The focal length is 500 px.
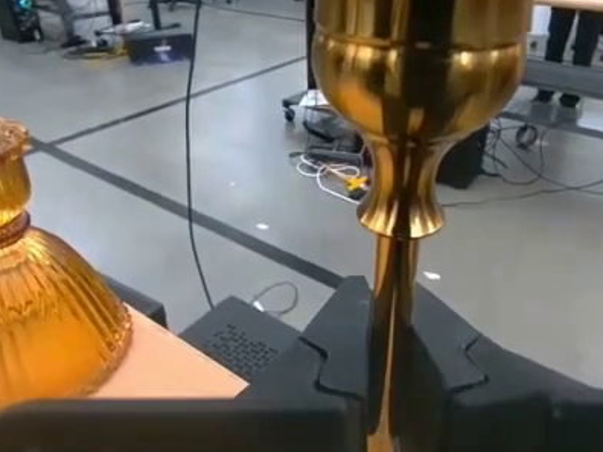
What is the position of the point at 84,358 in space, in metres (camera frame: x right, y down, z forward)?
(-0.078, 0.048, 0.184)

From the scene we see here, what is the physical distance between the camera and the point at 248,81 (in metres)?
3.696

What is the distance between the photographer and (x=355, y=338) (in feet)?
0.242

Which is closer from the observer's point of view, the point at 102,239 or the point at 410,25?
the point at 410,25

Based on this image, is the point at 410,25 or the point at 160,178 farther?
the point at 160,178

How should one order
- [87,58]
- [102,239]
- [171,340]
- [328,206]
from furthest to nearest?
[87,58], [328,206], [102,239], [171,340]

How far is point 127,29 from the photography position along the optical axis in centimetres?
449.7

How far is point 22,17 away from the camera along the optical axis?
469.6 cm

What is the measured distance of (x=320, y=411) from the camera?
0.035 metres

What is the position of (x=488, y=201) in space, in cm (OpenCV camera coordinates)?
(84.7, -11.1, 219.1)

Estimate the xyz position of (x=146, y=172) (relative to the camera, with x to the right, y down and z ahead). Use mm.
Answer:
(-780, -272, 2540)

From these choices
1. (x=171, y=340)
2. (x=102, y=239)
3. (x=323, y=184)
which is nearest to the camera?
(x=171, y=340)

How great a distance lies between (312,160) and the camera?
2566 millimetres

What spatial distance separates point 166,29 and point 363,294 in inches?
195.30

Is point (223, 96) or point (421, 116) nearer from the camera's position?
point (421, 116)

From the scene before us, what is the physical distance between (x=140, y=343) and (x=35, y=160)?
9.396 ft

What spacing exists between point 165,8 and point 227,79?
206.7 centimetres

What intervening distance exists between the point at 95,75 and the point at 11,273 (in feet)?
13.909

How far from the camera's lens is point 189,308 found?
5.510ft

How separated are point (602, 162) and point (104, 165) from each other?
2605mm

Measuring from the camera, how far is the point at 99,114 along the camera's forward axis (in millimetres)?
3224

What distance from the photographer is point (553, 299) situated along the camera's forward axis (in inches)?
65.02

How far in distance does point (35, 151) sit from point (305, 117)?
1.504 m
